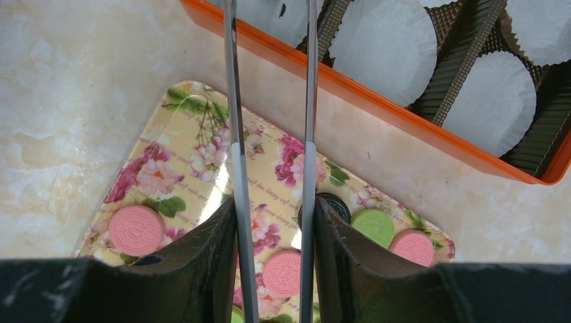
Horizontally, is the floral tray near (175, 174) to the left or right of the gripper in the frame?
Left.
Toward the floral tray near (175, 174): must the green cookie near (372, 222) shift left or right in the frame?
Left.
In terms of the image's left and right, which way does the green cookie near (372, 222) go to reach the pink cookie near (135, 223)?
Left.
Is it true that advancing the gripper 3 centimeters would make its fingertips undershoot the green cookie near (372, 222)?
Yes.
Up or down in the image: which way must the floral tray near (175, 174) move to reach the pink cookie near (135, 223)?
Down.
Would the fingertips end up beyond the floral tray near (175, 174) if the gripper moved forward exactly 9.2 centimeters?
Yes.
